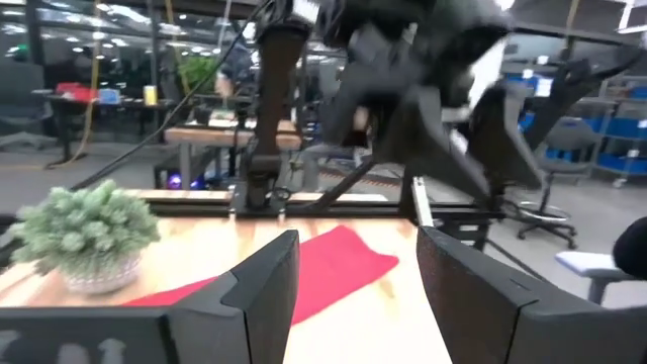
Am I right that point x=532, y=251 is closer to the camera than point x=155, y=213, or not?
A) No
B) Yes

A)

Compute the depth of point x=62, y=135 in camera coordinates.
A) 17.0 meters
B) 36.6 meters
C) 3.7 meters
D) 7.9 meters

C)

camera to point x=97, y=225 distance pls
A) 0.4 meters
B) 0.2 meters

A)

